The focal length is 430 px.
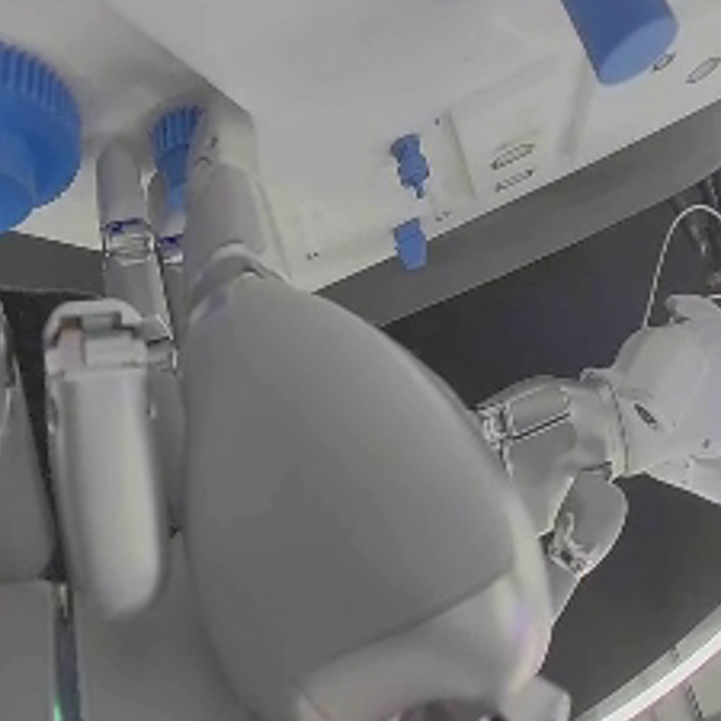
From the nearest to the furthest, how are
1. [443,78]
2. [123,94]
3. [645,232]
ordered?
[123,94] < [443,78] < [645,232]

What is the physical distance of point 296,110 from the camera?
13.2cm

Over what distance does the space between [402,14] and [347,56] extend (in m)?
0.02

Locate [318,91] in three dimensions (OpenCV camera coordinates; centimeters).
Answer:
(-1.2, -6.8, 12.5)

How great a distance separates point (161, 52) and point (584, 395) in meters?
0.30

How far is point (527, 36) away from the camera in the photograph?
0.407 feet

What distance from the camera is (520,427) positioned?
300 mm

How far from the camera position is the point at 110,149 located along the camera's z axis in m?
0.12

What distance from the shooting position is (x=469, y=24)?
11.2 cm

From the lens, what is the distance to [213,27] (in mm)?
88

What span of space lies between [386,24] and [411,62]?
21mm

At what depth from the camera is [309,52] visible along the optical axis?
108mm

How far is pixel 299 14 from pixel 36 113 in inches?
2.82

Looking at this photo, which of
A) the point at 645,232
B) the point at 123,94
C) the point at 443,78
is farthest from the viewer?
the point at 645,232

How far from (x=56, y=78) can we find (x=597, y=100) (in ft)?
0.76

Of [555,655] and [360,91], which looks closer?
[360,91]

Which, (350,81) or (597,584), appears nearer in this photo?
(350,81)

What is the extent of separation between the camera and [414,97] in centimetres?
14.4

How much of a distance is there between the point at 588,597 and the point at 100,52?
51.18 inches

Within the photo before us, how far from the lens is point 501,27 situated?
11.7 centimetres

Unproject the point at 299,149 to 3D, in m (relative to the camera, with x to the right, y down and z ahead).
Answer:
(-0.022, -0.064, 0.154)

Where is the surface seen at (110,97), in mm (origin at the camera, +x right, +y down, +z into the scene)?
(-72, -60, 102)
